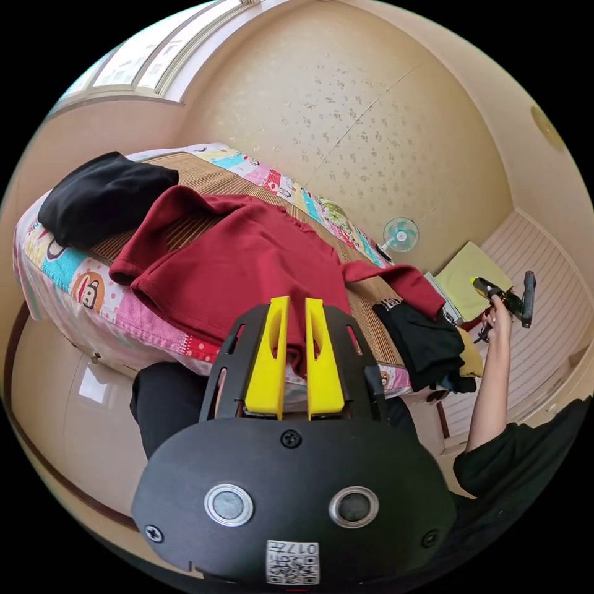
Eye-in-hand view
The depth of pixel column 193, row 233 is 38.2 cm.
Seen from the camera, of pixel column 155, row 286 and pixel column 176, row 189 the further one is pixel column 176, row 189.
Pixel column 359, row 245 has a depth from the camera of 146.9 cm.
Pixel column 349, row 156 appears at a camera distance of 140.9 cm.
